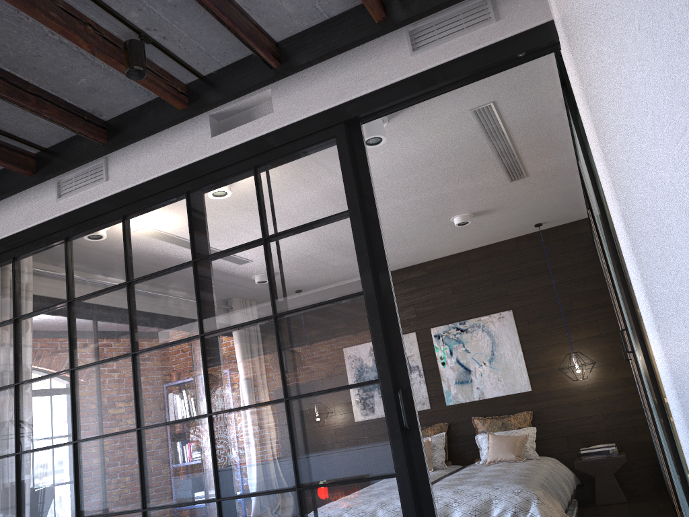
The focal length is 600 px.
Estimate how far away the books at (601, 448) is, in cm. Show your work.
Opposite edges: (579, 450), (616, 447)
Actual span: about 34.8 cm
Span in the image = sqrt((616 - 579)^2 + (450 - 447)^2) = 37 px
Distance = focal length * actual span / span in the image = 600 * 34.8 / 37 = 564.3 cm
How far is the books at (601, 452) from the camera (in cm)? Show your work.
Opposite edges: (579, 453), (617, 450)
Actual span: about 35.8 cm
Span in the image = sqrt((617 - 579)^2 + (453 - 450)^2) = 38 px
Distance = focal length * actual span / span in the image = 600 * 35.8 / 38 = 565.3 cm
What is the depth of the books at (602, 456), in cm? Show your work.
Opposite edges: (581, 458), (618, 453)
Actual span: about 35.3 cm
Span in the image = sqrt((618 - 581)^2 + (458 - 453)^2) = 37 px
Distance = focal length * actual span / span in the image = 600 * 35.3 / 37 = 572.4 cm
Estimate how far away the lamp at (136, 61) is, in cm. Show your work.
Opposite edges: (133, 38), (136, 81)
Actual span: about 17.4 cm
Span in the image = sqrt((136 - 133)^2 + (81 - 38)^2) = 43 px
Distance = focal length * actual span / span in the image = 600 * 17.4 / 43 = 242.8 cm
